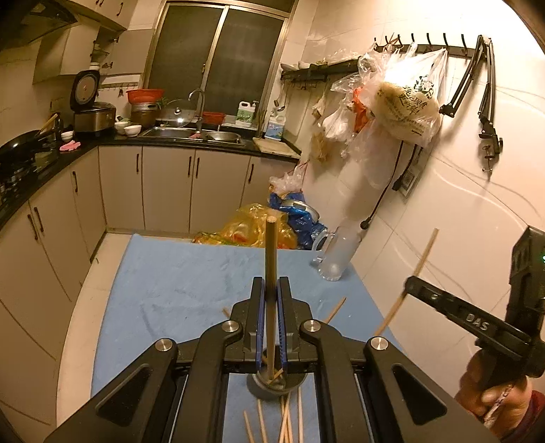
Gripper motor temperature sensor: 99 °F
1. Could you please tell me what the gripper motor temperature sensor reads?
The gripper motor temperature sensor reads 99 °F.
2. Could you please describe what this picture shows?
A robot gripper is positioned above a blue-covered table with thin sticks and a dark cup in a kitchen, with a sink and cabinets behind and plastic bags hanging on the right.
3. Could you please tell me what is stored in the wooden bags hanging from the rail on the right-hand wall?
The bags hanging from the rail are plastic, not wooden.
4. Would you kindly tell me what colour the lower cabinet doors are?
Off-white or cream.
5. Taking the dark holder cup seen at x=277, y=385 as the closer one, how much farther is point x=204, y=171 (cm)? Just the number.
111.5
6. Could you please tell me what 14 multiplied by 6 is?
84.
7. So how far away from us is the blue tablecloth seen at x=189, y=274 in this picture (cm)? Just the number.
49.0
